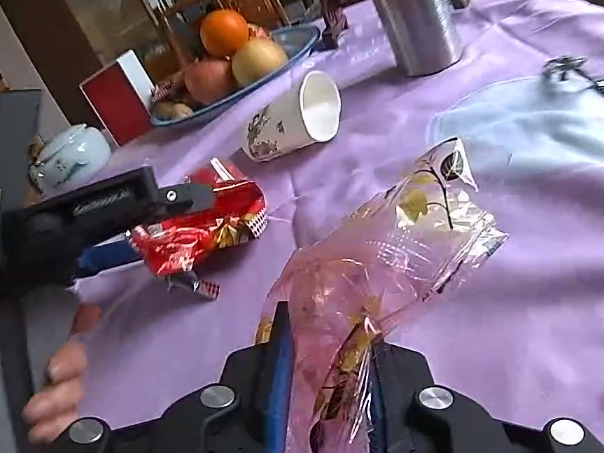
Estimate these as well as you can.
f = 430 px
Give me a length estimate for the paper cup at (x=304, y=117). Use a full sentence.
End to end, the paper cup at (x=304, y=117) spans about 105 millimetres.
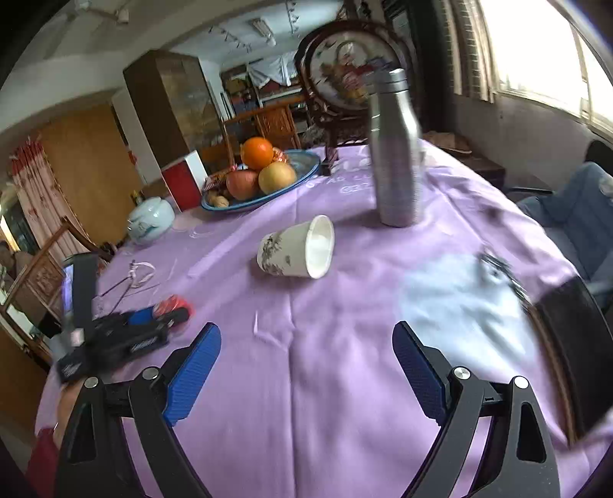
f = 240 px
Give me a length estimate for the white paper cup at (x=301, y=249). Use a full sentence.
End to end, the white paper cup at (x=301, y=249) spans about 96 millimetres.
